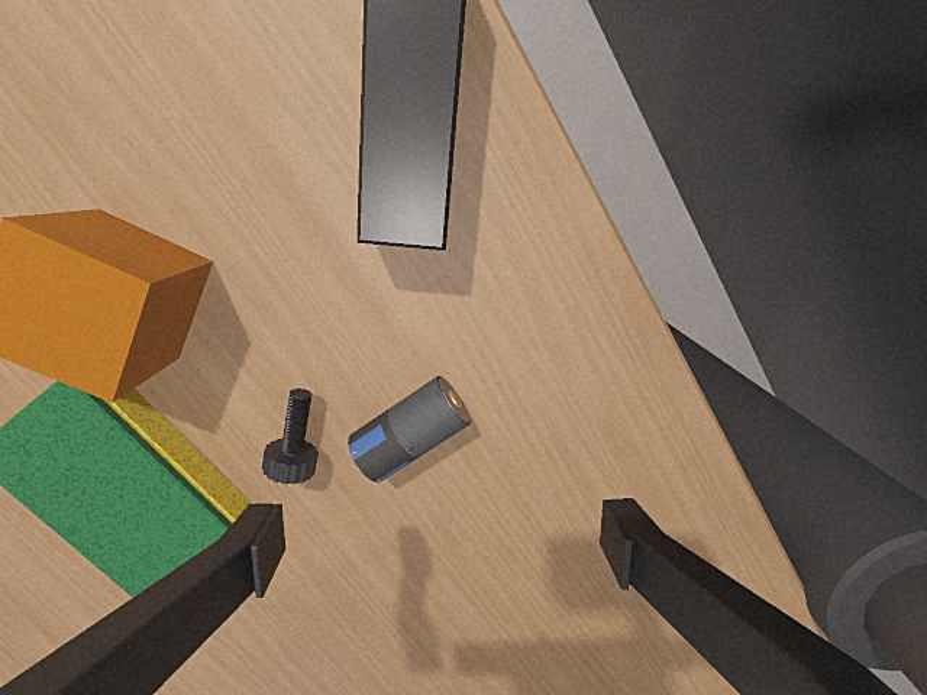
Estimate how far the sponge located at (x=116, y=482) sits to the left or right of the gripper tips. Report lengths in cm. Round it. Left by 14 cm.
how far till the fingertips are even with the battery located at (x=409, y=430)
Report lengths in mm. 74 mm.
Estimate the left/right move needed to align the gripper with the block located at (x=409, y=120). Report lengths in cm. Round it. Left by 1 cm.
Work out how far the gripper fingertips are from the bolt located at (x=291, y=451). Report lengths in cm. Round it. 11 cm.
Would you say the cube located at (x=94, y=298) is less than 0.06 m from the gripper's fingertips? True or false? False.
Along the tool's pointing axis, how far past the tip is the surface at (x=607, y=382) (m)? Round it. 0.10 m.
